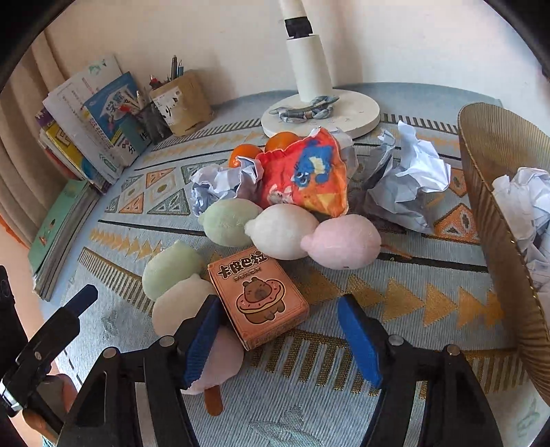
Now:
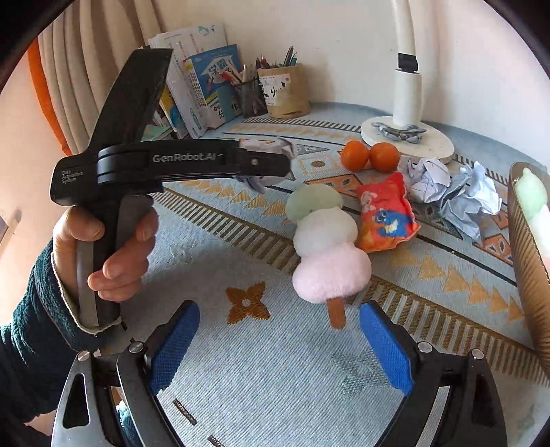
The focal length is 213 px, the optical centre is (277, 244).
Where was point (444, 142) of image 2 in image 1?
[365, 105]
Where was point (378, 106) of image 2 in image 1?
[286, 85]
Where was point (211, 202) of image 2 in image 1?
[123, 262]
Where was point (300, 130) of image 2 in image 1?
[202, 144]
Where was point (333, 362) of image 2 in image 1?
[252, 429]
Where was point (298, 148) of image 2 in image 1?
[196, 169]
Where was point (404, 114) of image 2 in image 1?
[309, 86]
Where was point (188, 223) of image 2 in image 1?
[110, 291]
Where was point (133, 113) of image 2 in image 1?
moved
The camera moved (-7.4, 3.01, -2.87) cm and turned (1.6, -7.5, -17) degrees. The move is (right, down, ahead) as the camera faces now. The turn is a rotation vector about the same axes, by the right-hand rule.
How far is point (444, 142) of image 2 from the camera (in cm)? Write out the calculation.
Match in image 1: (365, 105)
Lens distortion: too large to triangulate
Estimated depth: about 22.6 cm
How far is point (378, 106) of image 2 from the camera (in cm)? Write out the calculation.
Match in image 1: (286, 85)
Lens distortion: too large to triangulate
Estimated depth: about 33.1 cm
